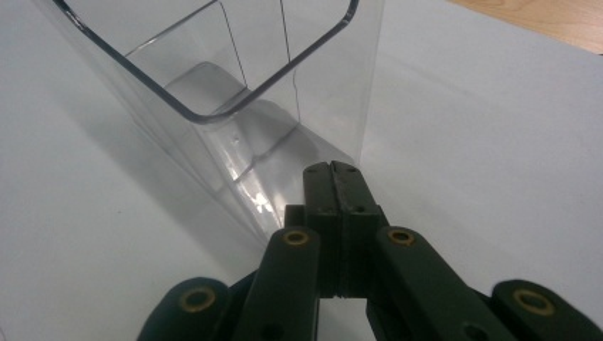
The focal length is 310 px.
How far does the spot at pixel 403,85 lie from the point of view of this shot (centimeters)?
17.4 cm
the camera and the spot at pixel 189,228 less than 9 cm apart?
No
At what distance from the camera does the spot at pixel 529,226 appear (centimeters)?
12.7 cm
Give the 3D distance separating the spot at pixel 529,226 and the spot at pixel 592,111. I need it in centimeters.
7.8 cm
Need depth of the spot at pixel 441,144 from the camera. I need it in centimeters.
15.2 cm
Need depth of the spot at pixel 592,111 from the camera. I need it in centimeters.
15.4 cm
